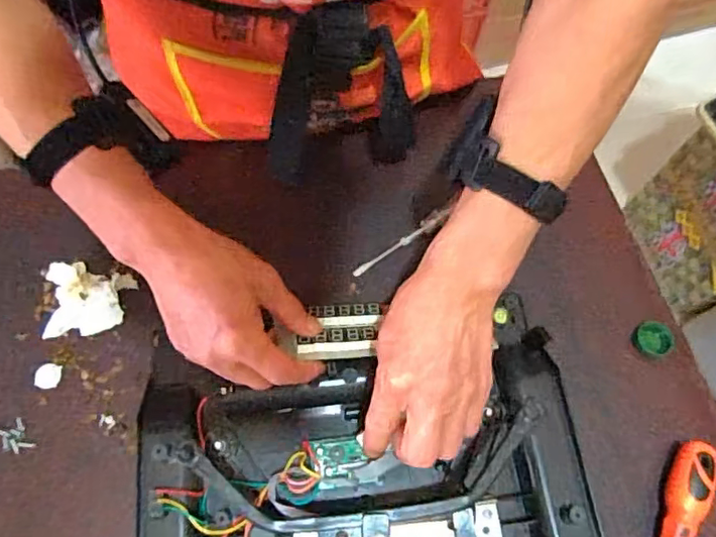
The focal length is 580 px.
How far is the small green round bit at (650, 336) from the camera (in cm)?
52.4
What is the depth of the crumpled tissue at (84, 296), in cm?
51.0
